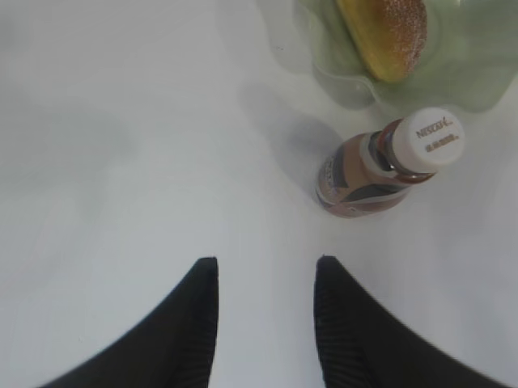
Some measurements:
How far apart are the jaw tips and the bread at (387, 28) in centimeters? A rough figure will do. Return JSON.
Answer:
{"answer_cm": 28}
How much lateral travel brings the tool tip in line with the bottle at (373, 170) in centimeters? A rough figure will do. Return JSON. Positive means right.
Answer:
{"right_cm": 7}
